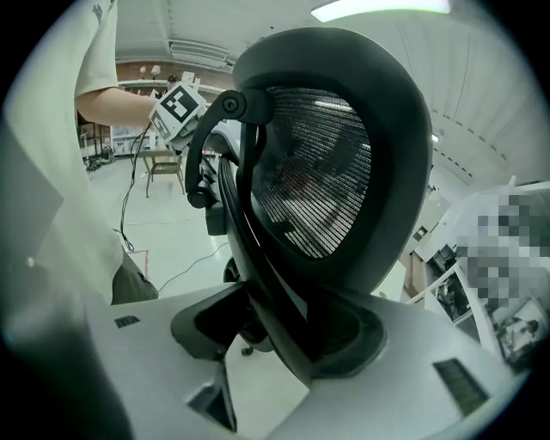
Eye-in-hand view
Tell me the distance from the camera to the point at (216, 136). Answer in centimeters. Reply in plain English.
23.5 cm from the camera.
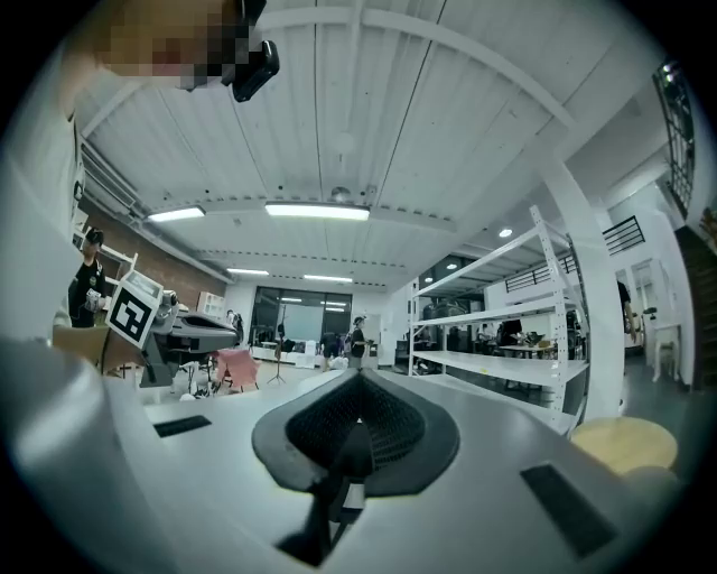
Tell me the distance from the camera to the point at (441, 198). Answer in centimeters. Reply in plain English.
191.1 cm from the camera.
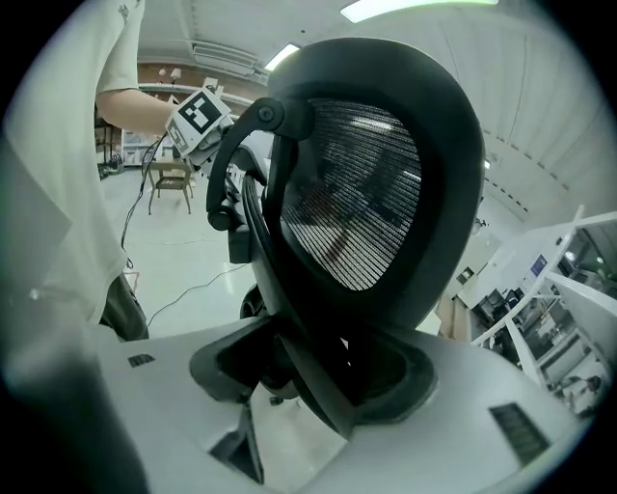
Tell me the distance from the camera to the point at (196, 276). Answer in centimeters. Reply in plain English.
104.9 cm from the camera.
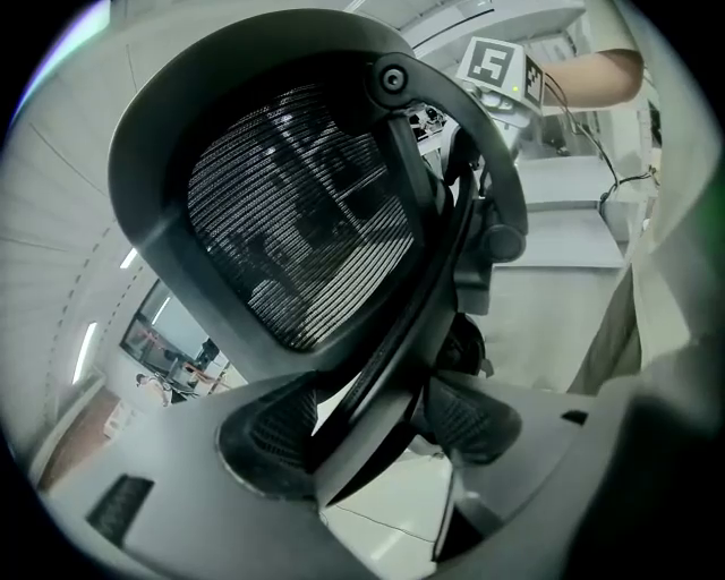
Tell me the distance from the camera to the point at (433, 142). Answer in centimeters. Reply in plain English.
71.5 cm from the camera.
